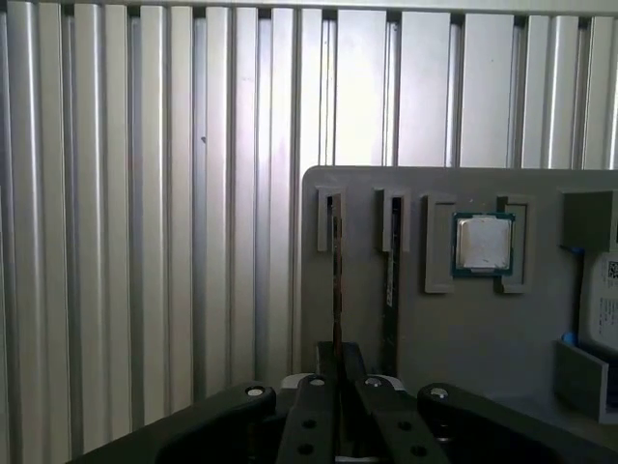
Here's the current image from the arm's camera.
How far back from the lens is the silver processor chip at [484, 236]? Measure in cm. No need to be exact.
Approximately 22 centimetres
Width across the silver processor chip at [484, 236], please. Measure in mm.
Approximately 32 millimetres
